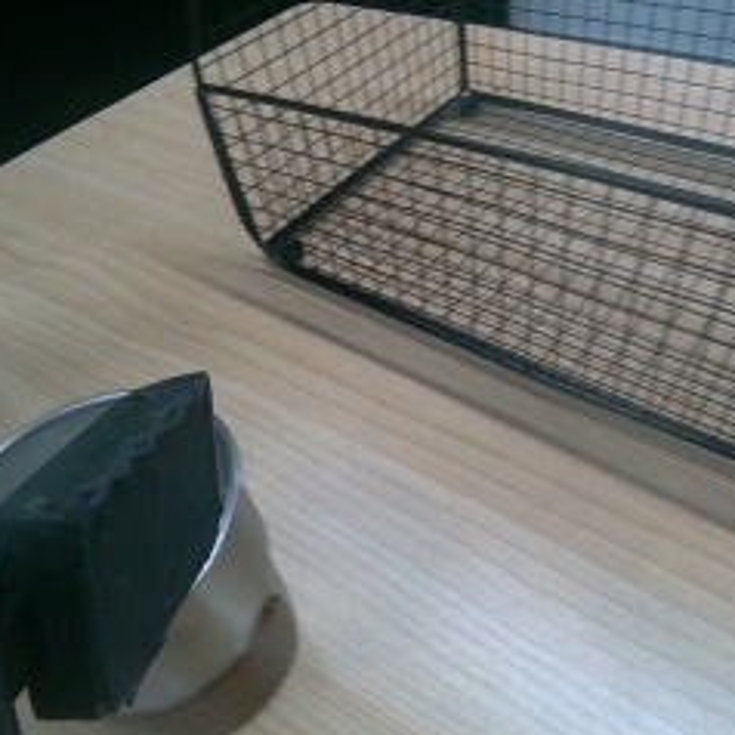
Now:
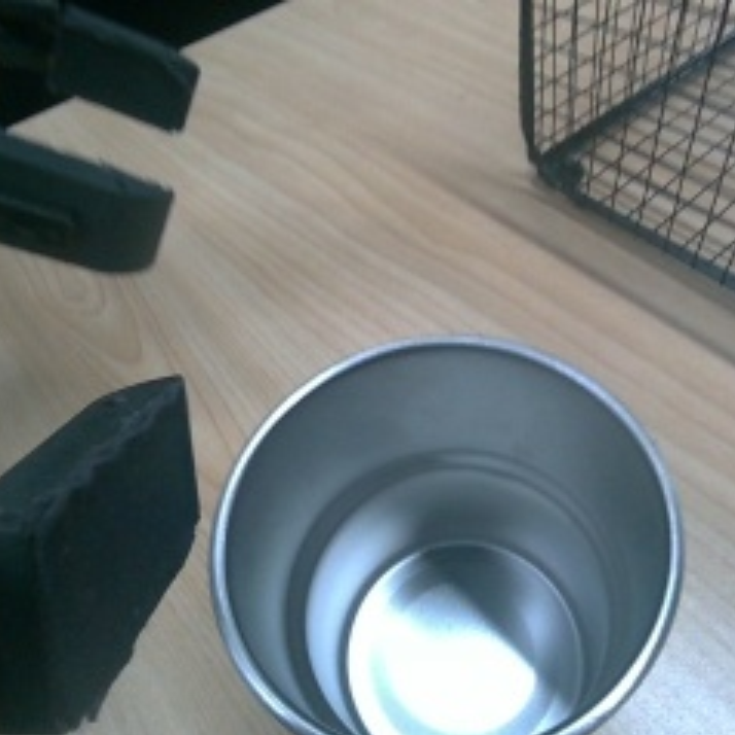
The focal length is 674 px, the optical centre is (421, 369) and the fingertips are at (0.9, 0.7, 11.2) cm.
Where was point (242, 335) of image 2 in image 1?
[20, 429]
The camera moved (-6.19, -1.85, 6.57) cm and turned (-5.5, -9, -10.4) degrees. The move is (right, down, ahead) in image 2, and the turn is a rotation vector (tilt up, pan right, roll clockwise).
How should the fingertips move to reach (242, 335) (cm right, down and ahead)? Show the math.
Match in image 1: (20, 429)
Lens distortion: small
Without the rotation = (20, 429) rotated by (5.5, 9, 10.4) degrees = (153, 304)
Disparity in x = 153 - 242 = -89 px
Pixels from centre = 153 - 421 = -268 px
Depth = (focal length * move right - pixels from centre * move ahead) / disparity = (674 * (-6.19) - (-268) * 6.57) / (-89) = (-4172.06 - (-1760.76)) / (-89) = -2411.3 / (-89) = 27.1 cm
Right of the camera = (x - centre x) * depth / focal length = (242 - 421) * 27.1 / 674 = -7.2 cm
Down from the camera = (y - centre y) * depth / focal length = (335 - 369) * 27.1 / 674 = -1.4 cm
From the fingertips = (right, down, depth) - fingertips = (-7.2, -1.4, 27.1) - (0.9, 0.7, 11.2) = (-8.1, -2.1, 15.9) cm
Would closing now pinch that exact spot? no
